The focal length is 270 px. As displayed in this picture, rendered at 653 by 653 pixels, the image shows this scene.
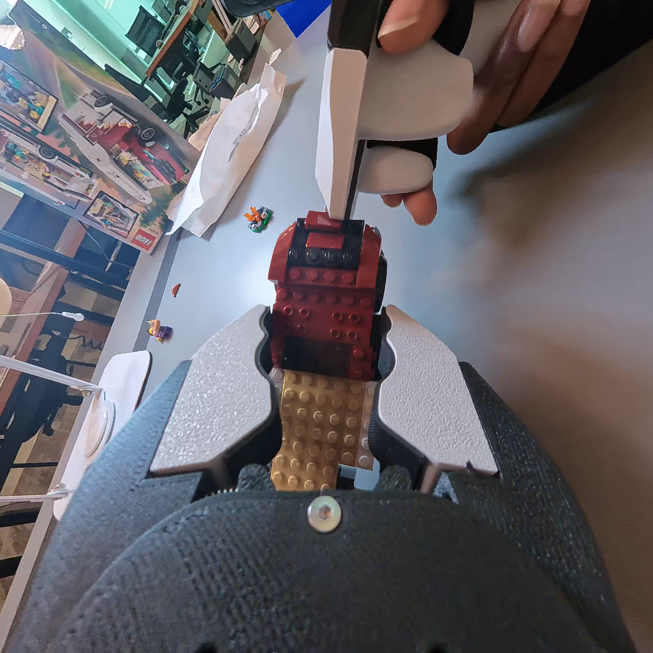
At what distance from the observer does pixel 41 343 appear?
4.291ft

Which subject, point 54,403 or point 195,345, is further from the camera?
point 54,403

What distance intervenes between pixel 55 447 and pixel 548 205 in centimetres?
394.3

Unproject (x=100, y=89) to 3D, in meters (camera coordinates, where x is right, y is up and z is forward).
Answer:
(-0.341, 0.358, 0.414)

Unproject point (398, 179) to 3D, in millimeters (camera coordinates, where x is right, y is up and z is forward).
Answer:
(40, 81, 152)

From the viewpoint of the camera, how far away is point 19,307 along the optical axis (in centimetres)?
172.3

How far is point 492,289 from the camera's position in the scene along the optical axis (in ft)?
0.49

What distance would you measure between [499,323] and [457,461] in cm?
10.5

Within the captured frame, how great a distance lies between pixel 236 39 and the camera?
28.07 inches

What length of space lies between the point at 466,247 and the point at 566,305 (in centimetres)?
6.0

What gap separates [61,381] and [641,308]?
1.893 ft

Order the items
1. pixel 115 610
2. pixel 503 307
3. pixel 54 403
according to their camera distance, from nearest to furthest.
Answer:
pixel 115 610 < pixel 503 307 < pixel 54 403

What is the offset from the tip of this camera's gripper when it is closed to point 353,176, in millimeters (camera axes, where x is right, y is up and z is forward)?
(15, 72, 4)

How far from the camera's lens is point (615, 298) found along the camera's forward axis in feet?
0.39

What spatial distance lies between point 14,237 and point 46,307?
1.005 ft

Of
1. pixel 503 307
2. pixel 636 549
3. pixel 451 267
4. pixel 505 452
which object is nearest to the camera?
pixel 505 452

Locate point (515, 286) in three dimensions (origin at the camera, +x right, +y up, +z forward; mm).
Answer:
(99, 21, 143)

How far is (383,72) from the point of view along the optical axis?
0.10 m

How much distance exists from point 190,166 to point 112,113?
4.85 inches

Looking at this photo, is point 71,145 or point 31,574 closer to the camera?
point 31,574

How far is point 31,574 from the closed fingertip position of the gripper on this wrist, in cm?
55.9

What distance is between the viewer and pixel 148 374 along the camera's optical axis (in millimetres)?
363

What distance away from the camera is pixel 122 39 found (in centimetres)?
412.9

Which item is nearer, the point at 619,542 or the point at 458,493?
the point at 458,493

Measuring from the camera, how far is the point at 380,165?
0.15 meters

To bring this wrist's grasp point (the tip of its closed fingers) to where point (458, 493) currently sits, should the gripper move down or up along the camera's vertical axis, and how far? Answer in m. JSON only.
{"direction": "down", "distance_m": 0.044}

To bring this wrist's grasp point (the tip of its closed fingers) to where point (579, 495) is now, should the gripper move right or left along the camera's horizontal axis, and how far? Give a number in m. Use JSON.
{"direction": "right", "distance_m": 0.098}
